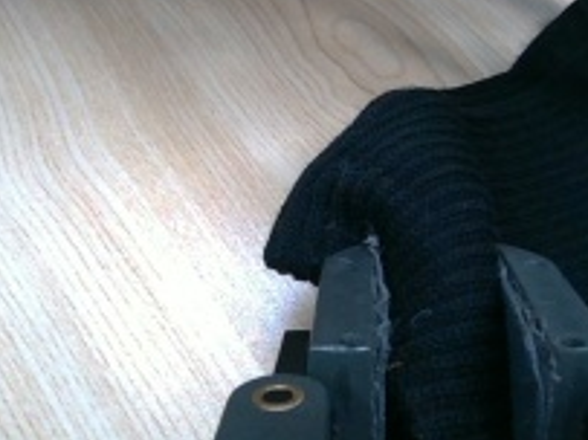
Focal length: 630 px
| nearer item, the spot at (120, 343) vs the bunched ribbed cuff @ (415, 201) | The bunched ribbed cuff @ (415, 201) |
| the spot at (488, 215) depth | 9 centimetres |
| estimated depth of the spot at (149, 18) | 18 centimetres |
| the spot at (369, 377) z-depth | 7 centimetres |
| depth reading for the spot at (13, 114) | 16 centimetres |
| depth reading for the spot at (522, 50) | 17 centimetres |
